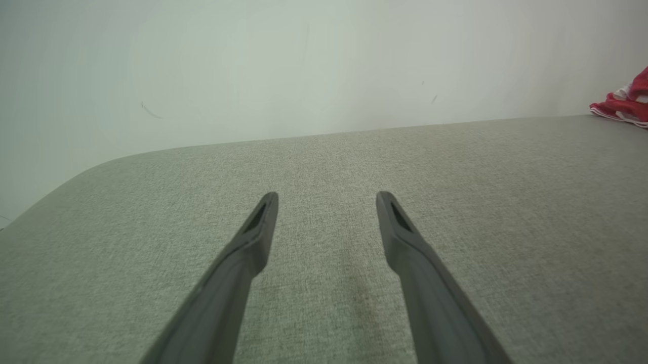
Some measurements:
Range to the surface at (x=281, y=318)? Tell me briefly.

Looks like 123 mm.

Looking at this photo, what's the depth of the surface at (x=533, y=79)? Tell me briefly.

Roughly 516 mm.

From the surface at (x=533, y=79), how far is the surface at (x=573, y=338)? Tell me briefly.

Close to 604 mm.

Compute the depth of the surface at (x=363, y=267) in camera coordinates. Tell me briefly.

Roughly 144 mm.

